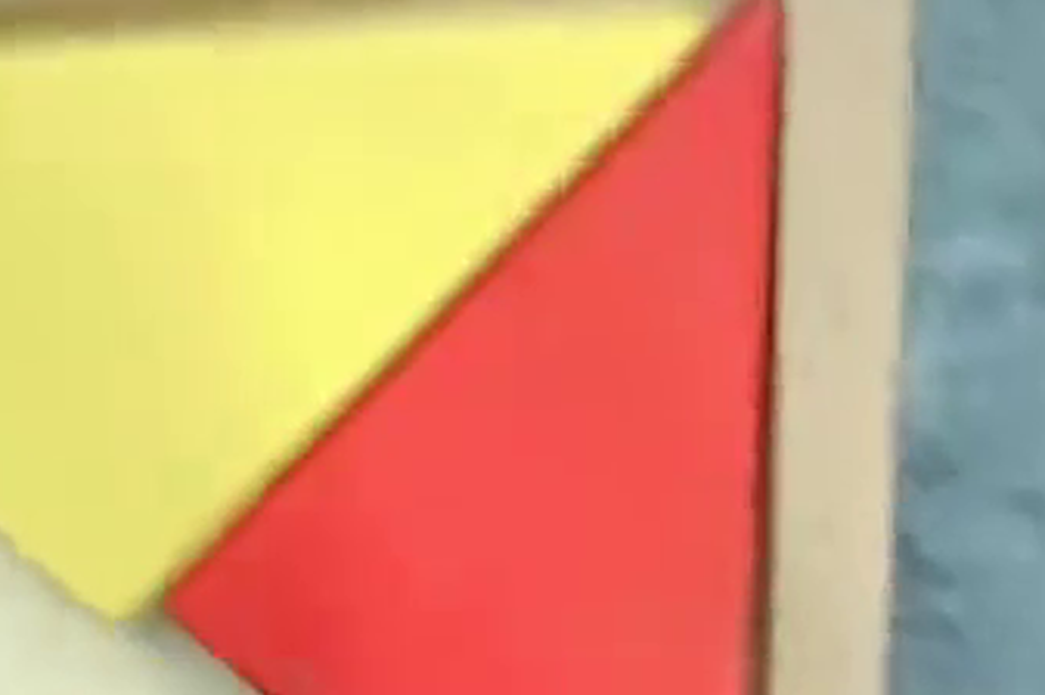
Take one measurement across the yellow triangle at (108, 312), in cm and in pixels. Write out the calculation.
True span ~ 4.6 cm
Endpoints: (97, 38), (121, 611)
Apparent span = sqrt((121 - 97)**2 + (611 - 38)**2) = 574 px
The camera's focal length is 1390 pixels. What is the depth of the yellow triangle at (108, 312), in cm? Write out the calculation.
Distance = focal length * true span / apparent span = 1390 * 4.6 / 574 = 11.1 cm
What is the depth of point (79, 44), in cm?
10.8
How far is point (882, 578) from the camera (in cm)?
11.3
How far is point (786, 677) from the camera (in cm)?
11.6
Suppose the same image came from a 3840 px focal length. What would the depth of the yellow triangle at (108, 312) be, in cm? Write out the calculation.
Distance = focal length * true span / apparent span = 3840 * 4.6 / 574 = 30.8 cm
